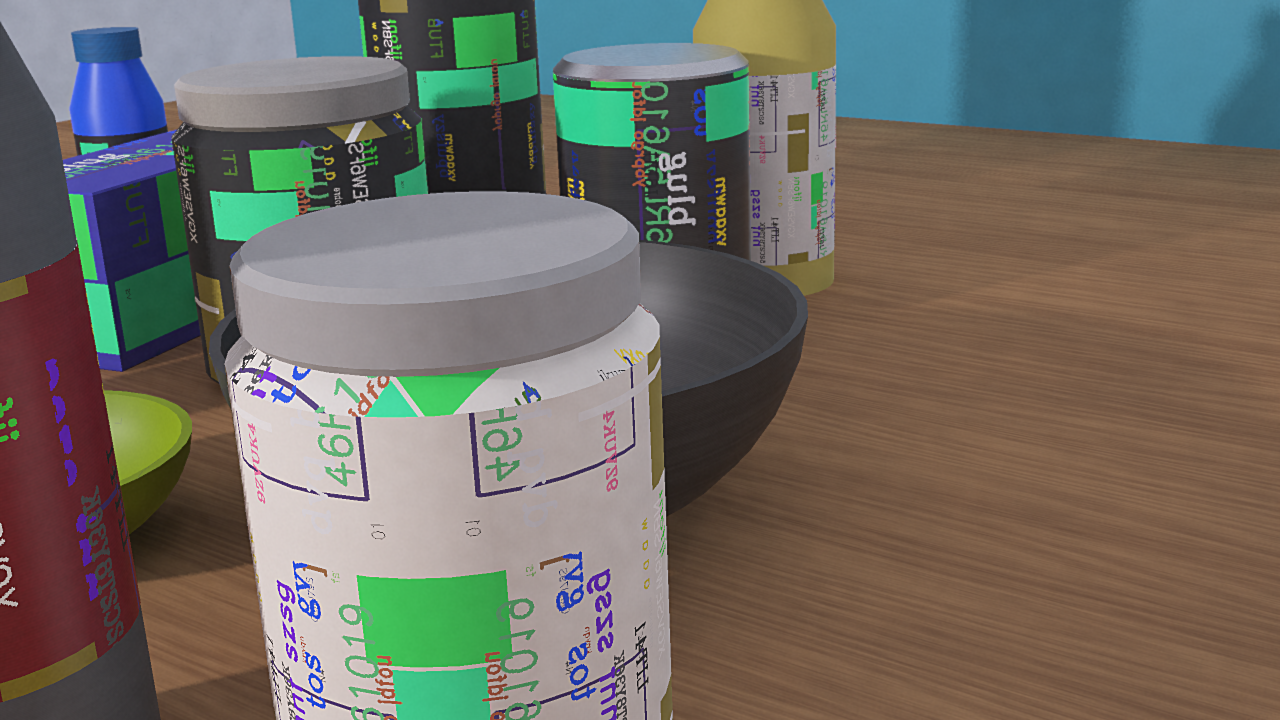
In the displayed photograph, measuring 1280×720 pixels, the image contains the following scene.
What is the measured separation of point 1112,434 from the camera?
449mm

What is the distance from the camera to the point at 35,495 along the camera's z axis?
0.25m

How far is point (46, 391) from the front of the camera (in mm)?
246

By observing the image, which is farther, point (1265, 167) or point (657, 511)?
point (1265, 167)

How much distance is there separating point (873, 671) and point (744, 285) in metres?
0.15

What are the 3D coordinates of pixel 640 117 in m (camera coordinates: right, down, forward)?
(0.000, -0.086, 0.500)

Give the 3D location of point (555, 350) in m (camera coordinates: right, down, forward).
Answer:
(-0.014, -0.002, 0.233)

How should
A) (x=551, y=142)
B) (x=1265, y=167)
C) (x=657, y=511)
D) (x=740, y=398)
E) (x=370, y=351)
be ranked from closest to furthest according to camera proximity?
(x=370, y=351)
(x=657, y=511)
(x=740, y=398)
(x=1265, y=167)
(x=551, y=142)

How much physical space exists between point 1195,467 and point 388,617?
0.919 ft

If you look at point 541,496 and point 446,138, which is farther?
point 446,138

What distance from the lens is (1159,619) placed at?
34.1 centimetres

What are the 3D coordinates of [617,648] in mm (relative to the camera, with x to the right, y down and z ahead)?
(-4, 52, 255)

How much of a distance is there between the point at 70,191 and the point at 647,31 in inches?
25.23

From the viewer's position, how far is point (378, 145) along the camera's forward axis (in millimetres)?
481

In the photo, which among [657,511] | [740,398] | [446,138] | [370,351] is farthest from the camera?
[446,138]

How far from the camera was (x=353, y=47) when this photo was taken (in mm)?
1285

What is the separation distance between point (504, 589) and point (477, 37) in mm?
388

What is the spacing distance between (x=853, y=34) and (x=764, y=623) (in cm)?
72.2

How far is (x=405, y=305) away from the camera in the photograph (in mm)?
222

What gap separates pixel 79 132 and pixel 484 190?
208 mm

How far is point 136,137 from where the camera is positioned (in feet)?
2.17

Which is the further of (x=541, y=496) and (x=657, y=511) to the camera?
(x=657, y=511)

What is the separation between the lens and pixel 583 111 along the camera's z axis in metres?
0.51
